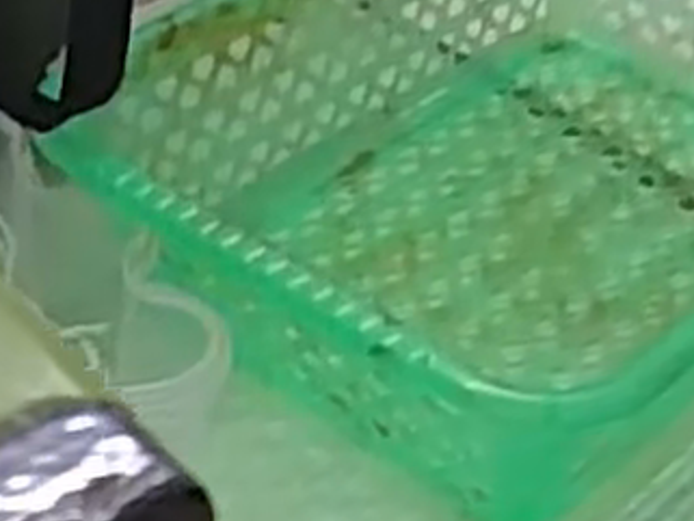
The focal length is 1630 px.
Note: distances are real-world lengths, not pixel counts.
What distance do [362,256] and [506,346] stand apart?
0.262 feet

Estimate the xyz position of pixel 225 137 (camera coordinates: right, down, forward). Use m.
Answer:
(-0.050, -0.051, 0.684)

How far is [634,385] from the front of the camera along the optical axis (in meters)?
0.483

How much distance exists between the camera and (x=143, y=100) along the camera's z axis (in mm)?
649

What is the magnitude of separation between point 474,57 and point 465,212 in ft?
0.387

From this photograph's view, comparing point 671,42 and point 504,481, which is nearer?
point 504,481

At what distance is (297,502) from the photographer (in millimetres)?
579

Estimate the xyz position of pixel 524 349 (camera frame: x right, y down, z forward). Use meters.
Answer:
(0.069, 0.035, 0.636)

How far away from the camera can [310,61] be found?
710 millimetres

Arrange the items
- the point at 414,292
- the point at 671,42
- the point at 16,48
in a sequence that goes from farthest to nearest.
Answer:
the point at 671,42, the point at 414,292, the point at 16,48

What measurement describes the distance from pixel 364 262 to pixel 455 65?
152mm

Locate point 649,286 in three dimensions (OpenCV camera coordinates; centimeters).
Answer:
(12.5, 1.1, 67.2)

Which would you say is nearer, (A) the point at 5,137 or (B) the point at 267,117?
(A) the point at 5,137

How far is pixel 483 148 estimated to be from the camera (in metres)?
0.748

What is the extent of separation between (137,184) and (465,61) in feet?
0.910

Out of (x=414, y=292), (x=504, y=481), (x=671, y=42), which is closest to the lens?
(x=504, y=481)

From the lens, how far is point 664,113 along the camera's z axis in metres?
0.776

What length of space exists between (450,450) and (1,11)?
23.1cm

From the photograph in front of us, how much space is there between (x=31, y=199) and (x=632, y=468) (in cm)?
24.2

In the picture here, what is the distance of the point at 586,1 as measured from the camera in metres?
0.827

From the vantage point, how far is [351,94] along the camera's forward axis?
0.737 m

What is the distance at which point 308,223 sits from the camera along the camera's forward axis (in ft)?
2.291
